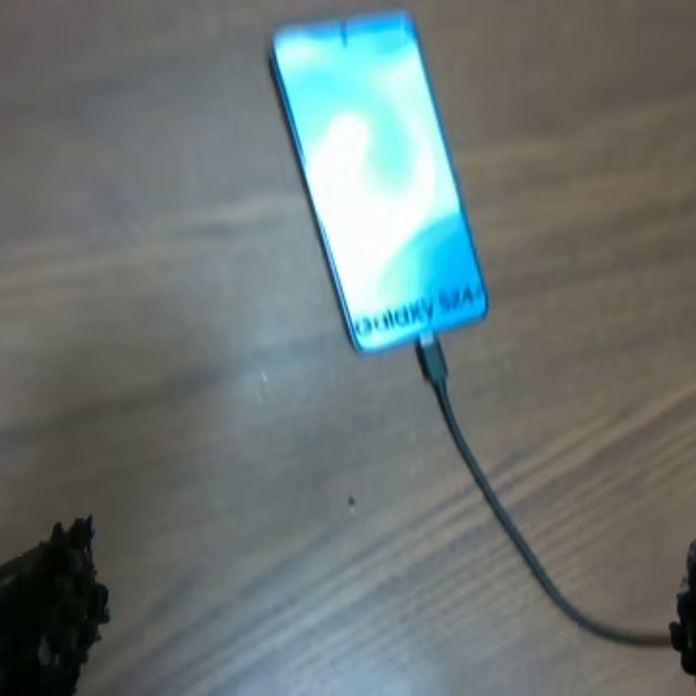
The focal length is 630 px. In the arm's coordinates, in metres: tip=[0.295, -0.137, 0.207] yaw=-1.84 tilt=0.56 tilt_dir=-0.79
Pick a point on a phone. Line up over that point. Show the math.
Phone: at (347, 60)
Where the gripper would land: (257, 428)
Error right in the picture ≈ 0.040 m
Error up in the picture ≈ 0.178 m
Picture right, in the arm's axes = (cos(yaw), sin(yaw)) = (cos(-1.84), sin(-1.84)) = (-0.266, -0.964)
Picture up, in the arm's axes = (-sin(yaw), cos(yaw)) = (0.964, -0.266)
Move = error right × picture right + error up × picture up = 0.040 × (-0.266, -0.964) + 0.178 × (0.964, -0.266) = (0.161, -0.086) m
New position = tip + move = (0.295, -0.137) + (0.161, -0.086) = (0.456, -0.223) m
Distance to move = √(0.161² + (-0.086)²) = 0.183 m
Lined up before the move (within 0.02 m)? 0.183 ≥ 0.02, so no
